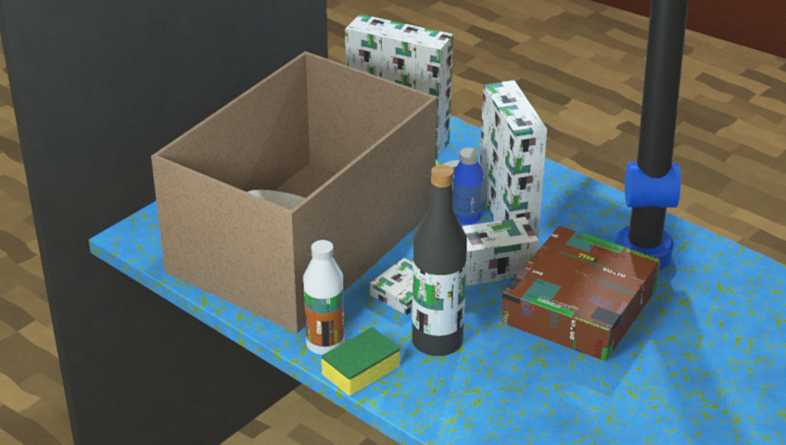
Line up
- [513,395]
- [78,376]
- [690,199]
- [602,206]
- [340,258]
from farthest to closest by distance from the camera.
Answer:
1. [690,199]
2. [78,376]
3. [602,206]
4. [340,258]
5. [513,395]

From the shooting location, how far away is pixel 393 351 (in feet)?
6.666

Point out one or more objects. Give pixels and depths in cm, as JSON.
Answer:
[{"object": "bottle", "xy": [467, 187], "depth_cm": 230.0}]

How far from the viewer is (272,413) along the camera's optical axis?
3.108 m

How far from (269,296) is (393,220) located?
10.29 inches

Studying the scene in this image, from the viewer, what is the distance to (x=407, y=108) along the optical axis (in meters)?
2.286

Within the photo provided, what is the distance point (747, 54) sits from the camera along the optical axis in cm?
440.1

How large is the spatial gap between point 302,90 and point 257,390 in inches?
35.60

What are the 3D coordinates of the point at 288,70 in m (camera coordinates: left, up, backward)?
(0.170, 0.248, -2.328)

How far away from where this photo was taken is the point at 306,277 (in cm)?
201.9

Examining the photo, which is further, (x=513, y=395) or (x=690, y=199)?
(x=690, y=199)

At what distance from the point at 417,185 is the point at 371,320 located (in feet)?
0.861

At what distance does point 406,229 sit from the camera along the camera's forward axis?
2309 millimetres

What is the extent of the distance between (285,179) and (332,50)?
202.8 centimetres

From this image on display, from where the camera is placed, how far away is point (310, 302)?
2.031m

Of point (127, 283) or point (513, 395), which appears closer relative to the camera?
point (513, 395)

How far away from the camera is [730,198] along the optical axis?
3773 mm

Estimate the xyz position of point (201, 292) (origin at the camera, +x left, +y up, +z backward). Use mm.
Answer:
(295, -108, -2196)
